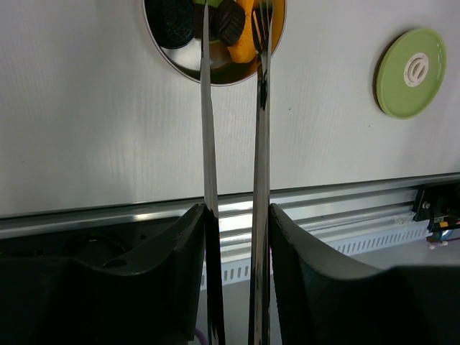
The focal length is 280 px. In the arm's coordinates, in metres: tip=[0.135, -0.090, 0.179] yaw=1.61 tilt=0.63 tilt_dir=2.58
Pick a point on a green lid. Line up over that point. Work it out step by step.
Green lid: pixel (412, 66)
Spot straight below the gripper: (175, 138)
Gap right in the picture ≈ 0.315 m
Gap up in the picture ≈ 0.070 m
Picture right, in the arm's axes = (cos(yaw), sin(yaw)) = (cos(1.61), sin(1.61)) = (-0.039, 0.999)
Picture up, in the arm's axes = (-sin(yaw), cos(yaw)) = (-0.999, -0.039)
Move = gap right · picture right + gap up · picture up = 0.315 · (-0.039, 0.999) + 0.070 · (-0.999, -0.039) = (-0.082, 0.312) m
Goal = tip + move = (0.135, -0.090) + (-0.082, 0.312) = (0.053, 0.222) m
Length of the move = √((-0.082)² + 0.312²) = 0.323 m
Lined up before moving (within 0.02 m)? 0.323 ≥ 0.02, so no
